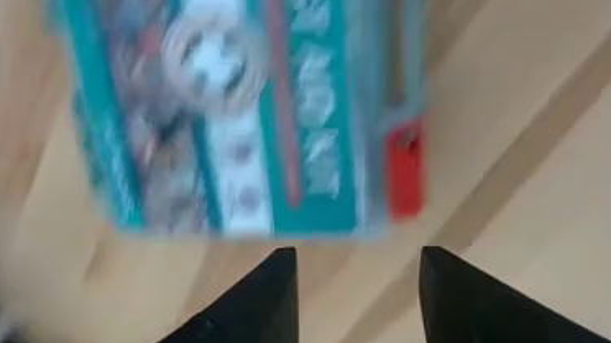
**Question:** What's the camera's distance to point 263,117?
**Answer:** Looks like 184mm.

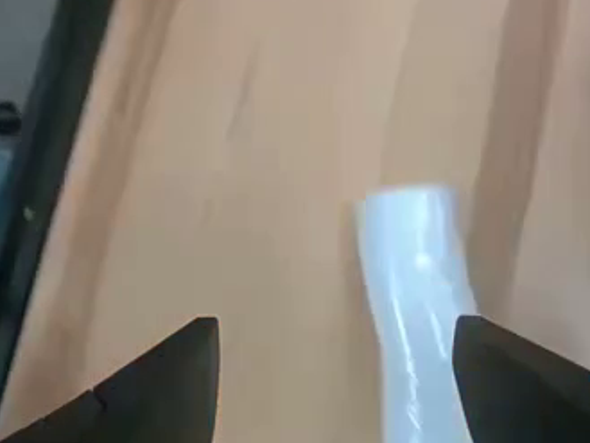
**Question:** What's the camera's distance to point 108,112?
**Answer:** Looks like 198mm.

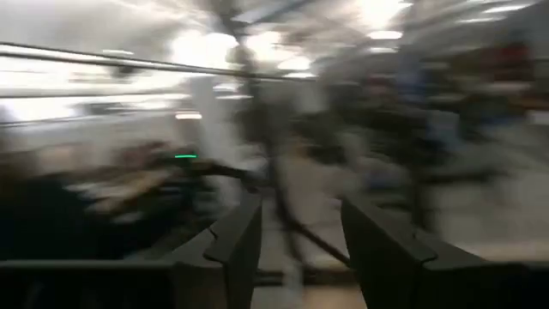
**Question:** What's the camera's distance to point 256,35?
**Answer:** Looks like 2921mm.

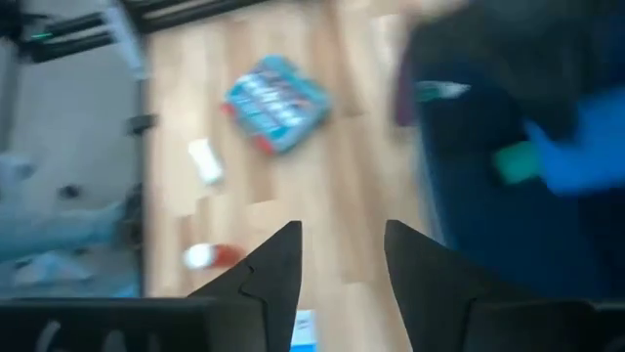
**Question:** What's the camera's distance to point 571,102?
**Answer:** Looks like 182mm.

